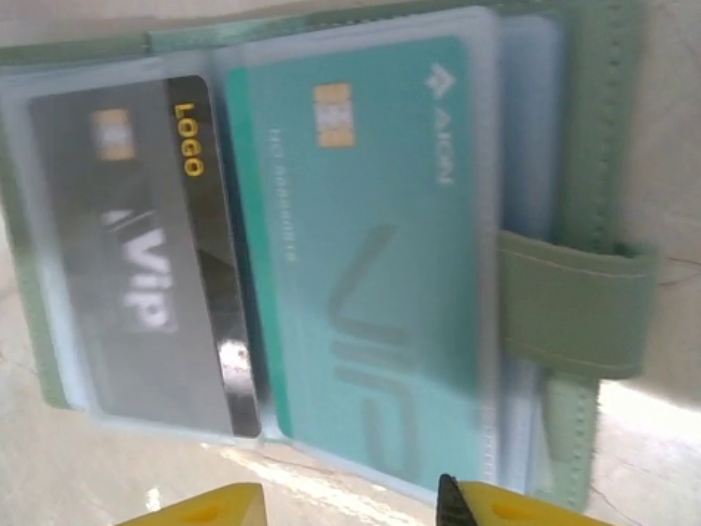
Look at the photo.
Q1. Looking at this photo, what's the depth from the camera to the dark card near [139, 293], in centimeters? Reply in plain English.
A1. Its depth is about 15 cm.

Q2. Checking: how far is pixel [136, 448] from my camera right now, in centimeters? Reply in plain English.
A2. It's 19 cm away.

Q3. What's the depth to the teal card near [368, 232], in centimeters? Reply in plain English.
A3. The camera is 11 cm from the teal card near [368, 232].

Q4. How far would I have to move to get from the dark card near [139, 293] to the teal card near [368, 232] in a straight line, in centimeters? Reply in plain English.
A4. Looks like 7 cm.

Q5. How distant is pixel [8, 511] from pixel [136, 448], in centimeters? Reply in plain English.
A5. They're about 12 cm apart.

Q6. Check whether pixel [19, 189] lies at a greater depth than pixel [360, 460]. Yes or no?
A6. Yes

